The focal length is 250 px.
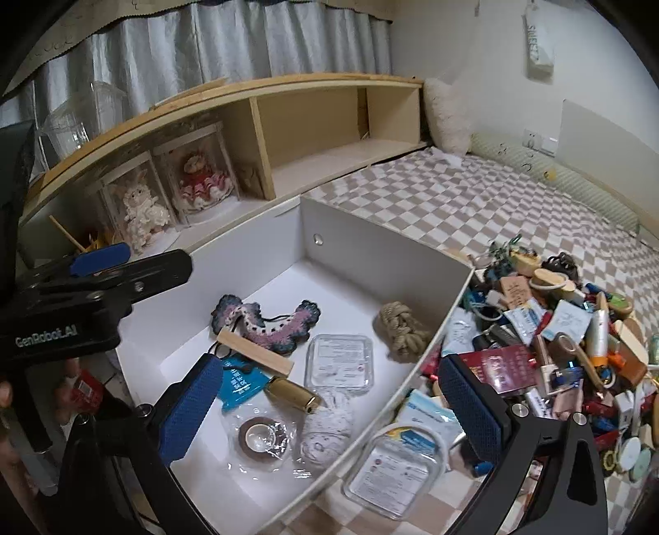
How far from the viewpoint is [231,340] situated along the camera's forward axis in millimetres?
280

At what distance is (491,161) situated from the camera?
2.672ft

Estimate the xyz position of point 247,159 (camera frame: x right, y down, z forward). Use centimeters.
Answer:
(-19.2, -28.1, 50.8)

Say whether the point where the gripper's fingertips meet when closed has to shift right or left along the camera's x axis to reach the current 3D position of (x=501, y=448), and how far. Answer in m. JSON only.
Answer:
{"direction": "right", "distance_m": 0.052}

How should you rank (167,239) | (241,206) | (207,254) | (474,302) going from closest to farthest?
1. (207,254)
2. (474,302)
3. (167,239)
4. (241,206)

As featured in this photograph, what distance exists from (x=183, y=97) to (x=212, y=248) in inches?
12.15

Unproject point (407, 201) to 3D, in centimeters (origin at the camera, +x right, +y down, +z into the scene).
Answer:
(18.4, -20.0, 57.9)

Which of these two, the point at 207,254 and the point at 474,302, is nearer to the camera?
the point at 207,254

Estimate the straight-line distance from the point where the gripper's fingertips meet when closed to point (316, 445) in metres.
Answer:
0.124

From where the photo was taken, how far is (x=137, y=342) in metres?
0.243

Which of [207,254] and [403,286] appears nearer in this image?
[207,254]

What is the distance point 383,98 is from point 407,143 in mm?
220

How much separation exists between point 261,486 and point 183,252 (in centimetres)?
23.1

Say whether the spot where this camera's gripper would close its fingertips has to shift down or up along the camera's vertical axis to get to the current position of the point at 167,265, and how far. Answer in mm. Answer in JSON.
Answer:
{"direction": "up", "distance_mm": 45}

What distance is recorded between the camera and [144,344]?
254 millimetres

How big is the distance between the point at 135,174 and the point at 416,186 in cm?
69.9

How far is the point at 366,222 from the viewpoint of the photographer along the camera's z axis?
0.303 m

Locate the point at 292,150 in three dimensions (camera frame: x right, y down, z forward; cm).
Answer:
(-13.7, -46.0, 78.8)

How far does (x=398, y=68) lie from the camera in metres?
0.945

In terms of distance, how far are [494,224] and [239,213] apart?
59.8 centimetres

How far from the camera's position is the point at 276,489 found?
0.610 ft

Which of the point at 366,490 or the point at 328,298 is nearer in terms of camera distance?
the point at 366,490

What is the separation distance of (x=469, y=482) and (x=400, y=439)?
0.102 meters

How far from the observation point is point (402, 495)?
6.54 inches

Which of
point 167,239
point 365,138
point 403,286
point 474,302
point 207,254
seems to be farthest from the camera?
point 365,138

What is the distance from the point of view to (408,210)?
0.552 meters

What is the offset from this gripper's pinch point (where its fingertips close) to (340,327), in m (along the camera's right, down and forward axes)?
(0.010, 0.021, 0.199)
